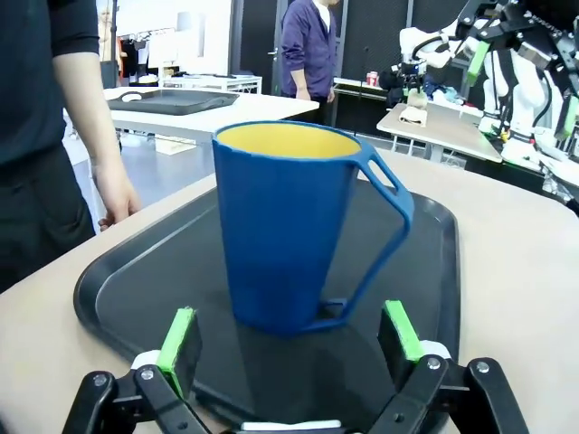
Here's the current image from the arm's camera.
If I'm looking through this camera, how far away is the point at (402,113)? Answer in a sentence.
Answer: From the viewpoint of this photo, the point at (402,113) is 167.0 centimetres away.
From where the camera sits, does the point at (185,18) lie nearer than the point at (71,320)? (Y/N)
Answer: N
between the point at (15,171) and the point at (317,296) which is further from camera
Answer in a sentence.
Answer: Seen from the camera, of the point at (15,171) and the point at (317,296) the further one is the point at (15,171).
